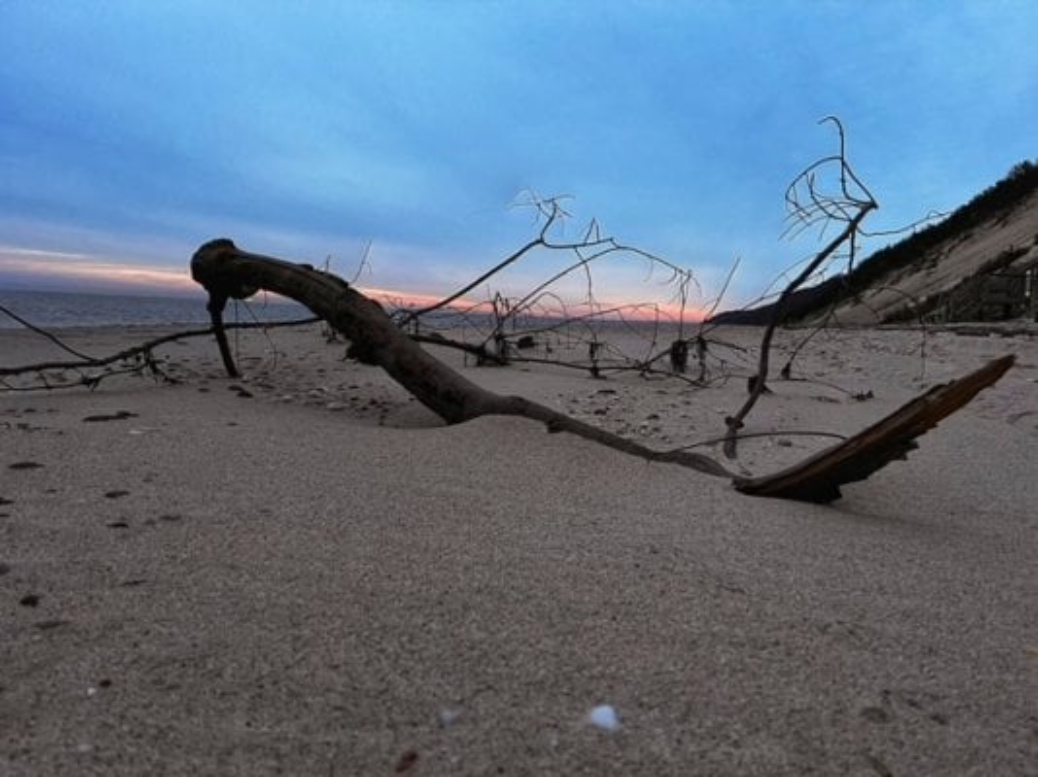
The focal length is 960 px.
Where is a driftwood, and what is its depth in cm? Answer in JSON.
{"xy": [488, 403], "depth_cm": 161.0}
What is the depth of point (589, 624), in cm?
92.8
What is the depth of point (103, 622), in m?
0.903
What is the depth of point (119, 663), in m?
0.858
